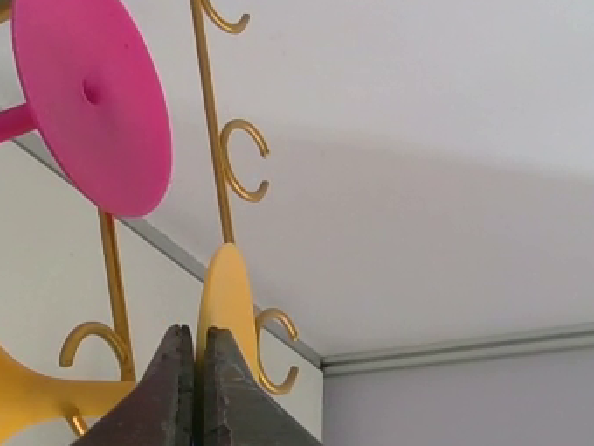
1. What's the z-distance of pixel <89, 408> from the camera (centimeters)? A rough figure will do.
17 centimeters.
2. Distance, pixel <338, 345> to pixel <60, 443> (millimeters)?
599 millimeters.
